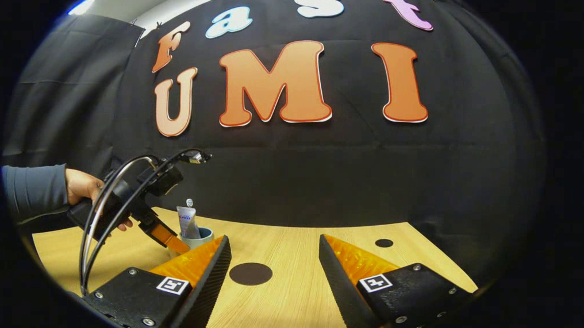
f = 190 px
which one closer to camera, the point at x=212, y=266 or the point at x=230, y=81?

the point at x=212, y=266

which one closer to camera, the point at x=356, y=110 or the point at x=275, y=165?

the point at x=356, y=110

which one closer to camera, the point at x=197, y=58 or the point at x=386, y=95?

the point at x=386, y=95

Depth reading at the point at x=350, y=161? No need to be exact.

513 mm

